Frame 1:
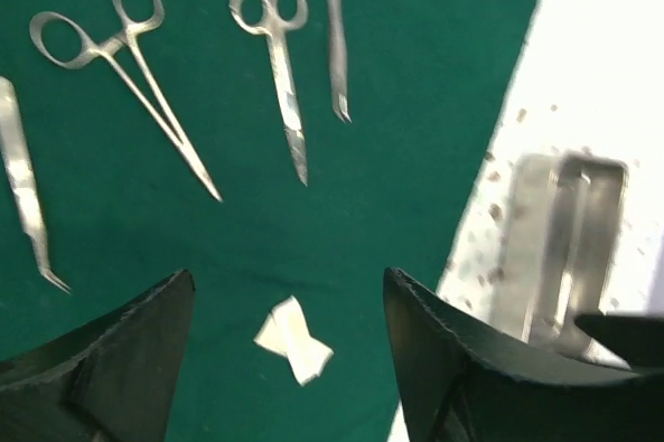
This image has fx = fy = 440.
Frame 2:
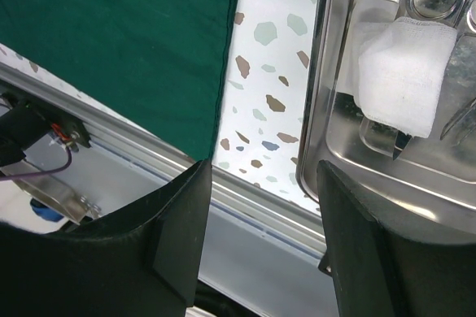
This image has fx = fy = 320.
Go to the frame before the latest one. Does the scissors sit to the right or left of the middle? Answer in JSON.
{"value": "left"}
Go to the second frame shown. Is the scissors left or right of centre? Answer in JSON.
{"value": "right"}
